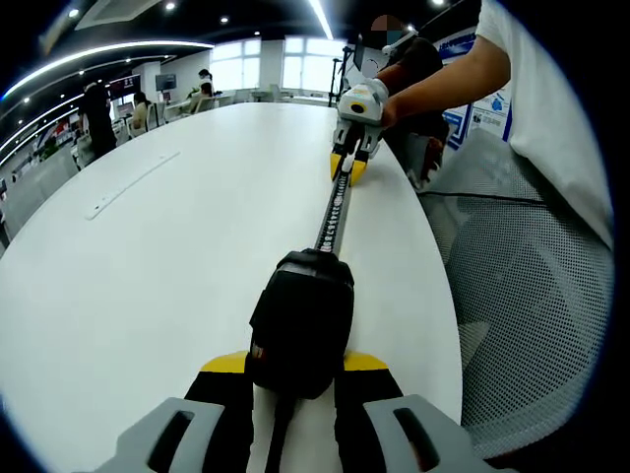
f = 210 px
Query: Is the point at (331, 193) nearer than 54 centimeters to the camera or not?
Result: yes
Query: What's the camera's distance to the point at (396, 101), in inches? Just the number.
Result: 13
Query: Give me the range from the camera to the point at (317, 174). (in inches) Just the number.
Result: 14
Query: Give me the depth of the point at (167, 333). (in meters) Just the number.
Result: 0.14
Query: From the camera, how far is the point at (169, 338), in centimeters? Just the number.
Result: 14
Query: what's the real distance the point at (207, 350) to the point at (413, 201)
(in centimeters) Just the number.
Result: 37
